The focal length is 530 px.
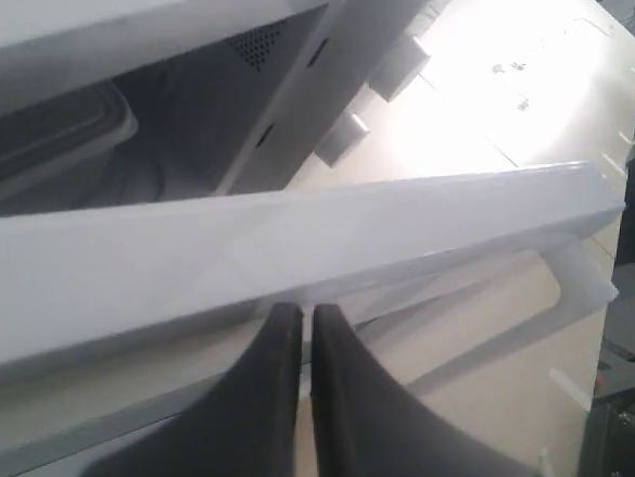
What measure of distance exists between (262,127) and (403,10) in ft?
0.362

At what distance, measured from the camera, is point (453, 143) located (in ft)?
2.338

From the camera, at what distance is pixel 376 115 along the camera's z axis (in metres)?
0.662

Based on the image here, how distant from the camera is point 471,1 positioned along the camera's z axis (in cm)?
104.8

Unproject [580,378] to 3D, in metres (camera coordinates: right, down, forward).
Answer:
(0.274, 0.146, 0.567)

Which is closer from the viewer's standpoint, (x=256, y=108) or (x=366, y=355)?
(x=366, y=355)

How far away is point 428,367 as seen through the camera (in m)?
0.477

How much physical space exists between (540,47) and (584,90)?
12.6 centimetres

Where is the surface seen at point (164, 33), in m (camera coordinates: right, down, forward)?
(-0.047, -0.063, 0.163)

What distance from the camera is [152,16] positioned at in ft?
0.511

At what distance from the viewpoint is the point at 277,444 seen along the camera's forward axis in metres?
0.064

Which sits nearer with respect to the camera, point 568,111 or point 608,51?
point 568,111

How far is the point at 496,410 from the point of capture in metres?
0.488

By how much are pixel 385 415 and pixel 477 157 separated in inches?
27.40

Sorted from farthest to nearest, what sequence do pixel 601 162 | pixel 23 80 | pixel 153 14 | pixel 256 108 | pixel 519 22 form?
1. pixel 519 22
2. pixel 601 162
3. pixel 256 108
4. pixel 153 14
5. pixel 23 80

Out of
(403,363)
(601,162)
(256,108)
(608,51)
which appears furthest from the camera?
(608,51)

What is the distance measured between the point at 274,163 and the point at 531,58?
2.826 ft

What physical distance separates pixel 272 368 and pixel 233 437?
2.2 cm

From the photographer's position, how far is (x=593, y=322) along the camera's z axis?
63.7 cm

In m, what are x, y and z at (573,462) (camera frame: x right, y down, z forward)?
(0.234, 0.204, 0.499)

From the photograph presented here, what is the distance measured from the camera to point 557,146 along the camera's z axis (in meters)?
0.864

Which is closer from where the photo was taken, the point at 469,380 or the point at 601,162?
the point at 469,380

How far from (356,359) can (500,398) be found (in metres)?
0.455
